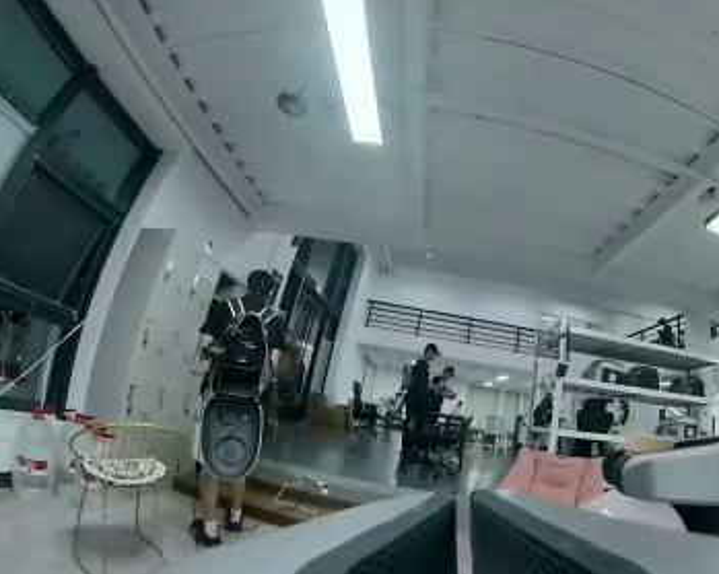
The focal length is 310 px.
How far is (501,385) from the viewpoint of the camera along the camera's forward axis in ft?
14.99

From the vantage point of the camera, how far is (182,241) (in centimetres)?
228.7

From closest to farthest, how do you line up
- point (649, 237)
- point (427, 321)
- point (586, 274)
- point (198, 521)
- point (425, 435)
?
1. point (198, 521)
2. point (649, 237)
3. point (586, 274)
4. point (425, 435)
5. point (427, 321)

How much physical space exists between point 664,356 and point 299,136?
12.485 ft

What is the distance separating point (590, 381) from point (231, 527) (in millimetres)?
2828

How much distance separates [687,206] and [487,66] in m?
1.93

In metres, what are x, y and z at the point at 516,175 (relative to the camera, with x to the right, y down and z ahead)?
(1.172, -0.930, 2.228)

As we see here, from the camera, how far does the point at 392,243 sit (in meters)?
3.30

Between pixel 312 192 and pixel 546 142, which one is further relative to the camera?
pixel 312 192

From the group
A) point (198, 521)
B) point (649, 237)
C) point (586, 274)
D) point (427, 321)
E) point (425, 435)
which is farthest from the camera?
point (427, 321)

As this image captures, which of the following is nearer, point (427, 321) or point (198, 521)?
point (198, 521)

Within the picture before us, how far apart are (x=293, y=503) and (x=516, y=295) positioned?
4.31 m

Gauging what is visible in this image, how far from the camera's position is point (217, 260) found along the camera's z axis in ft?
8.82

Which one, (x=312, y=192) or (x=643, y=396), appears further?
(x=312, y=192)

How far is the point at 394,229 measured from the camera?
328.6 centimetres

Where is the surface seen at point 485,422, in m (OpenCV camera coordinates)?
(1.982, 2.237, 4.478)

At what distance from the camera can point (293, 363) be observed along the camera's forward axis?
471.4cm

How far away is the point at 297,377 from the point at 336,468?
2.06 meters

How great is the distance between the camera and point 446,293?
509.2cm

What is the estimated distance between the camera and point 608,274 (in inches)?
107.27

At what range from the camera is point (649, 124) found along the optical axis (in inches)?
52.01

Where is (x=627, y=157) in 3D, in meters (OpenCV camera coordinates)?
(1.743, -1.012, 1.599)

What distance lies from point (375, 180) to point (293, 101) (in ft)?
3.82
